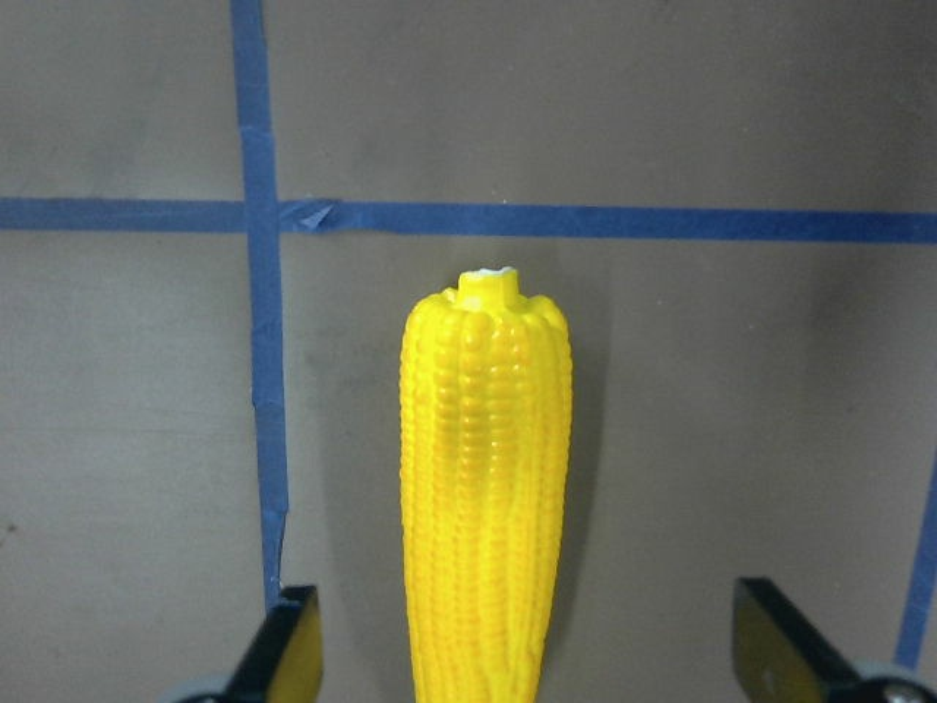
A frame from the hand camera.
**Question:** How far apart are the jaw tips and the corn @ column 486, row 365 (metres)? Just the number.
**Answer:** 0.059

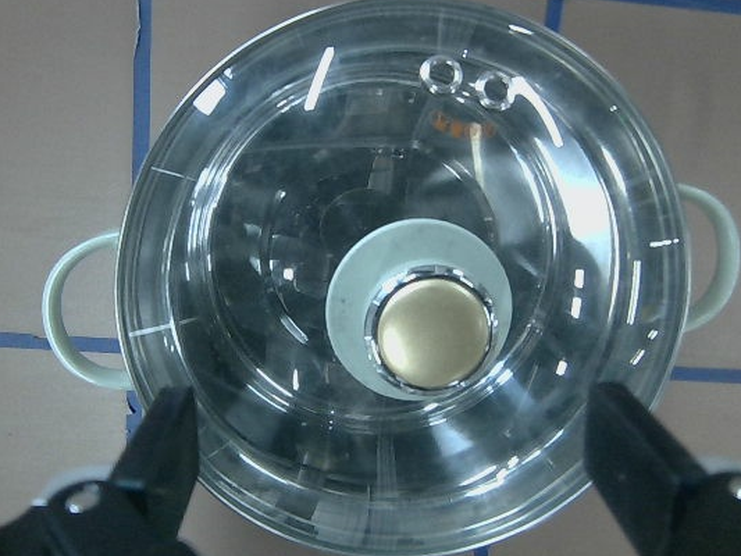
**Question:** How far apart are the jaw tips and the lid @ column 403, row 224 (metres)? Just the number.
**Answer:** 0.089

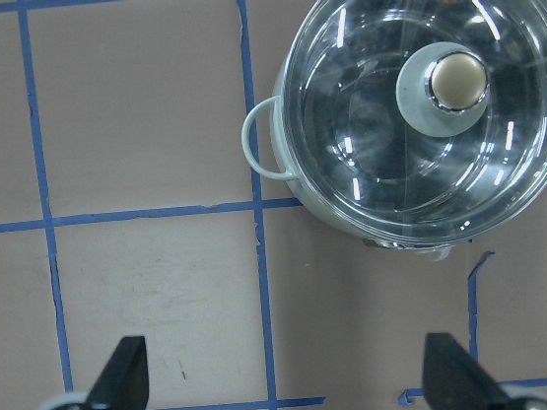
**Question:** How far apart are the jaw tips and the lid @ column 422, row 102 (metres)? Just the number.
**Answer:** 0.249

